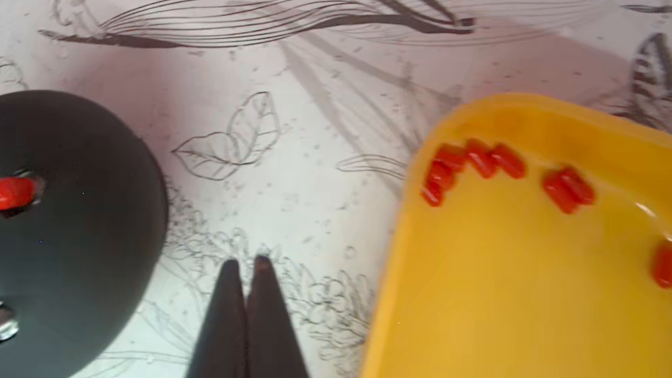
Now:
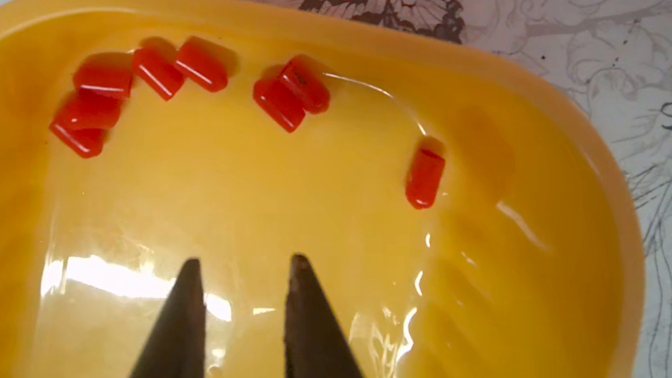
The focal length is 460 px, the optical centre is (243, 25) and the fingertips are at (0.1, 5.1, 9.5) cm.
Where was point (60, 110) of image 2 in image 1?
[425, 173]
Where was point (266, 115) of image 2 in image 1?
[550, 200]
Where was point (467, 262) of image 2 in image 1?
out of view
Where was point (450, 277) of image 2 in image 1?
out of view
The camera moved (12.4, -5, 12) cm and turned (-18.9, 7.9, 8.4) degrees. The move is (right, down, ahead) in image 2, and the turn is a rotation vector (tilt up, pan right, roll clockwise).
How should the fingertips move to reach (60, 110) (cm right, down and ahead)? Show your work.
Match in image 1: (425, 173)
Lens distortion: small
Corrected for the turn = (425, 173) rotated by (18.9, -7.9, -8.4) degrees = (356, -7)
Shift in x = 356 - 60 = 296 px
Pixels from centre = 356 - 243 = 113 px
Depth = (focal length × move right - pixels from centre × move ahead) / shift = (460 × 12.4 - 113 × 12) / 296 = (5704 - 1356) / 296 = 4348 / 296 = 14.7 cm
Right of the camera ≈ -5.9 cm
Down from the camera ≈ 2.5 cm
From the fingertips = (right, down, depth) - fingertips = (-5.9, 2.5, 14.7) - (0.1, 5.1, 9.5) = (-6.0, -2.6, 5.2) cm
Would closing now pinch that exact spot? no
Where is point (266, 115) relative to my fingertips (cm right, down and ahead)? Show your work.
Match in image 1: (550, 200)
Lens distortion: small
Corrected for the turn = (550, 200) rotated by (18.9, -7.9, -8.4) degrees = (462, -2)
Shift in x = 462 - 266 = 196 px
Pixels from centre = 462 - 243 = 219 px
Depth = (focal length × move right - pixels from centre × move ahead) / shift = (460 × 12.4 - 219 × 12) / 196 = (5704 - 2628) / 196 = 3076 / 196 = 15.7 cm
Right of the camera ≈ 0.8 cm
Down from the camera ≈ 2.9 cm
From the fingertips = (right, down, depth) - fingertips = (0.8, 2.9, 15.7) - (0.1, 5.1, 9.5) = (0.7, -2.2, 6.2) cm
Would closing now pinch that exact spot? no
